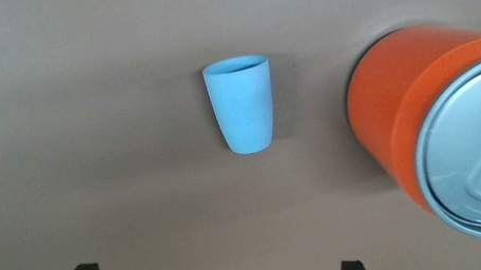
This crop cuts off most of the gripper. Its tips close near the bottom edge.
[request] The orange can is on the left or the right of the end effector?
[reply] right
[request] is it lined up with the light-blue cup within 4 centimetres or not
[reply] No.
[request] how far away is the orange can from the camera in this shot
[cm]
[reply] 32.7
